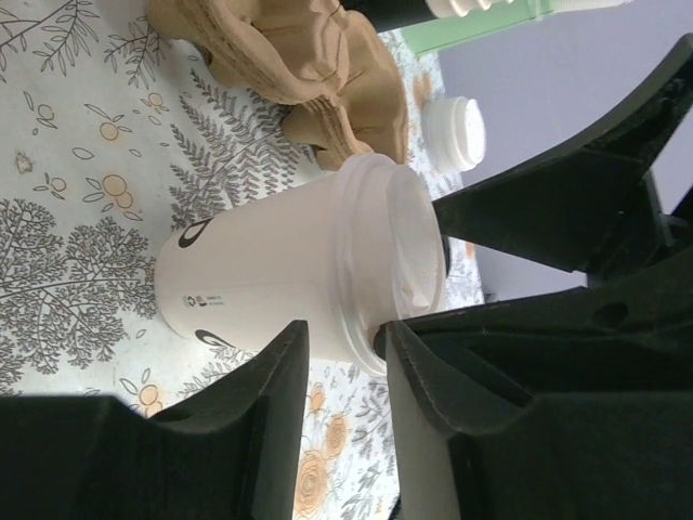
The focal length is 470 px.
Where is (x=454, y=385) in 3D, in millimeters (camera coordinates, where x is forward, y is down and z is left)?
(89, 24, -21)

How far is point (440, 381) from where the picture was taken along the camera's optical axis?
9.1 cm

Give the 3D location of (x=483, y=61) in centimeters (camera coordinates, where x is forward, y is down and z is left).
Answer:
(68.9, -29.6, -20.5)

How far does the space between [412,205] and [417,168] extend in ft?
1.175

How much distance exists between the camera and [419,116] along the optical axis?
55.6cm

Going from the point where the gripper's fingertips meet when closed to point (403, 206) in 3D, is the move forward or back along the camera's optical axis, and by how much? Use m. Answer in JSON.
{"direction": "forward", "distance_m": 0.033}

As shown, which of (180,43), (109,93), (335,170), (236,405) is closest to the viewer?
(236,405)

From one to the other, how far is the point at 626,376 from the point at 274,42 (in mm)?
242

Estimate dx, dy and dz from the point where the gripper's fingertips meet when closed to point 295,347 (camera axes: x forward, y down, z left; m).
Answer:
(-0.027, 0.003, 0.014)

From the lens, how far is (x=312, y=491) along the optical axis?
1.026 ft

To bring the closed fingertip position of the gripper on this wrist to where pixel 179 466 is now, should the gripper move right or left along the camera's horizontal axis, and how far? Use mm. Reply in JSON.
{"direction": "left", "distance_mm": 18}

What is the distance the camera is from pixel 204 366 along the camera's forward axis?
9.55 inches

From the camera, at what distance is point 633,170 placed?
0.592ft

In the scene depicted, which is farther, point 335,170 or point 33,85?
point 335,170

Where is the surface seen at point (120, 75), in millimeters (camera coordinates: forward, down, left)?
(216, -85, 104)

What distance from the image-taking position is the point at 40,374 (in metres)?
0.175

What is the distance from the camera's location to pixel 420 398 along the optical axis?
0.284 feet

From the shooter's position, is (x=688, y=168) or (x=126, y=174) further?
(x=688, y=168)

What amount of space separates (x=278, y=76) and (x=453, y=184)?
456 millimetres

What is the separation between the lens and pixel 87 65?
203 mm

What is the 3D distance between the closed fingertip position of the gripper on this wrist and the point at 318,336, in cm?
2.4

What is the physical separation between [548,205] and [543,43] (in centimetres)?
56.6

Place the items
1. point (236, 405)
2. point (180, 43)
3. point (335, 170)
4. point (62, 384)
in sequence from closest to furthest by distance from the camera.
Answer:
point (236, 405) → point (62, 384) → point (180, 43) → point (335, 170)

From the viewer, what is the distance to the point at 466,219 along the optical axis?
0.214m

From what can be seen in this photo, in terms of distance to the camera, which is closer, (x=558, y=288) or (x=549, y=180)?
(x=549, y=180)

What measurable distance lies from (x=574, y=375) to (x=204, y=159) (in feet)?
0.688

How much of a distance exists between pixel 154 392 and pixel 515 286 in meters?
0.695
